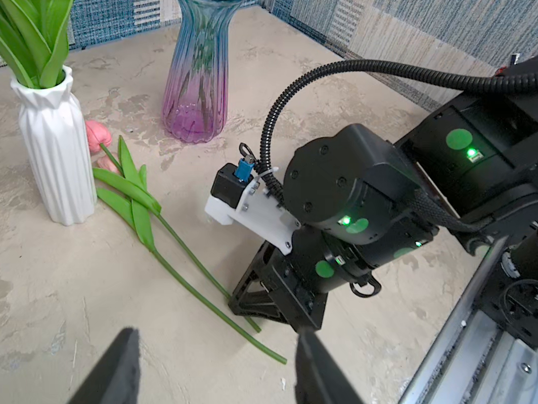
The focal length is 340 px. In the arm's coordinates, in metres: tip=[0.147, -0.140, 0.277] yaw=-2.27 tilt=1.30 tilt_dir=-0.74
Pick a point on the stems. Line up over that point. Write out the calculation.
Stems: at (207, 302)
Going straight down, the gripper lands: below the image
Error right in the image ≈ 0.018 m
Error up in the image ≈ 0.133 m
Image right, in the arm's axes = (cos(yaw), sin(yaw)) = (cos(-2.27), sin(-2.27)) = (-0.644, -0.765)
Image up, in the arm's axes = (-sin(yaw), cos(yaw)) = (0.765, -0.644)
Move = error right * image right + error up * image up = 0.018 * (-0.644, -0.765) + 0.133 * (0.765, -0.644) = (0.090, -0.099) m
Target = tip + move = (0.147, -0.140) + (0.090, -0.099) = (0.237, -0.239) m
Length of the move = sqrt(0.090^2 + (-0.099)^2) = 0.134 m
Lined up already (within 0.02 m)? 0.134 >= 0.02, so no
